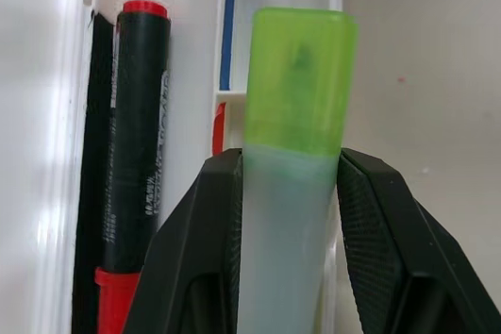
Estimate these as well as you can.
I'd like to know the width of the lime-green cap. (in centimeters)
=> 2.6 cm.
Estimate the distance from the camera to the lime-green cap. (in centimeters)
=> 9.3 cm.
